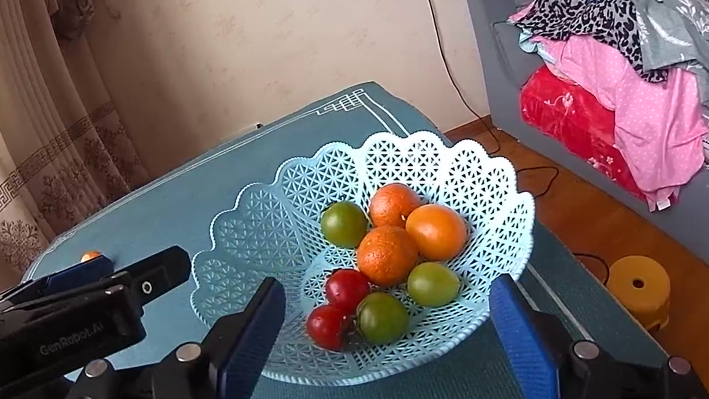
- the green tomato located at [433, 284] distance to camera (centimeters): 19
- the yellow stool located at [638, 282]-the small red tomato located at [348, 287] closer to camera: small red tomato
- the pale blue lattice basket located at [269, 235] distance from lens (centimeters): 26
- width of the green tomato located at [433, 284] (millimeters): 29
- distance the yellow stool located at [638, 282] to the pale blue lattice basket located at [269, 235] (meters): 0.89
